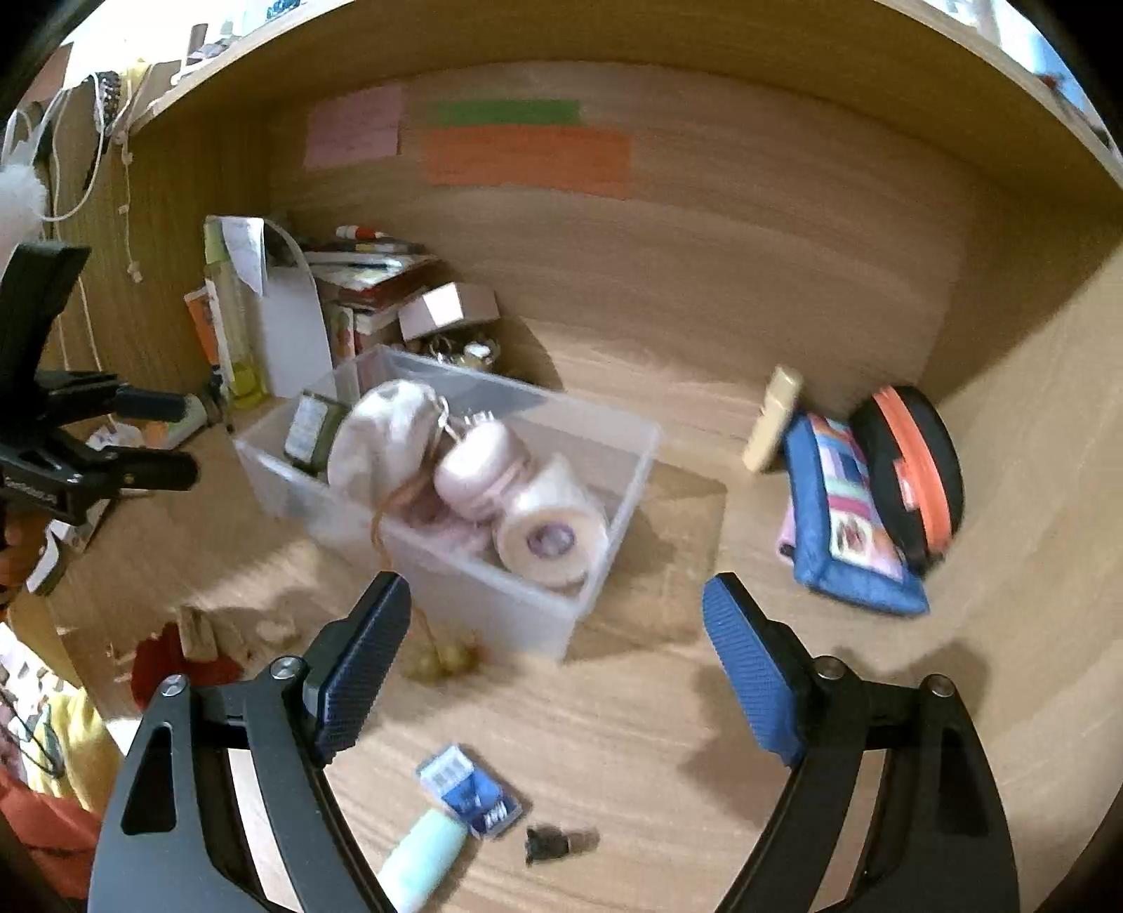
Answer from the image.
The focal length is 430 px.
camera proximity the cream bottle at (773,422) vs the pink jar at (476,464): pink jar
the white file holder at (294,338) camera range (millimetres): 362
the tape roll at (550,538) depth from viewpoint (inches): 9.9
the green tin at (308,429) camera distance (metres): 0.269
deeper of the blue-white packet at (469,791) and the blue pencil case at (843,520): blue pencil case
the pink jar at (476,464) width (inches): 2.3
